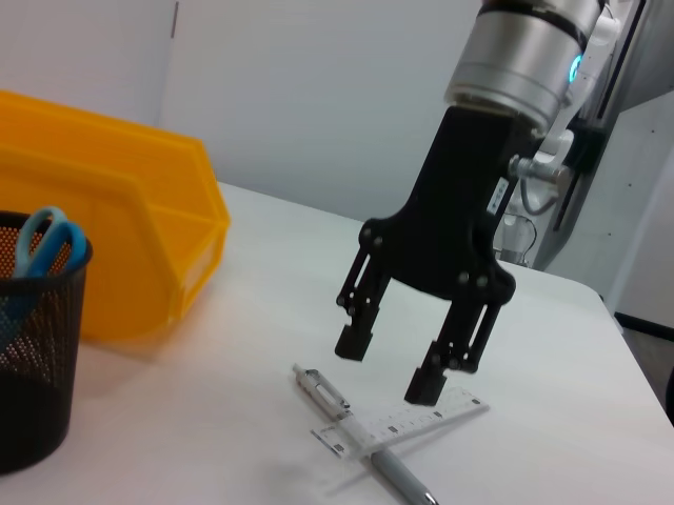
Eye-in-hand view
> Depth to the surface at [32, 21], please.
56.3 cm
> How far back from the lens is the surface at [657, 485]?
43.0 cm
> I'd like the distance from the camera to the surface at [251, 225].
72.1 cm
> Straight-line distance, the surface at [160, 137] to the surface at [81, 71]?
21.9 cm
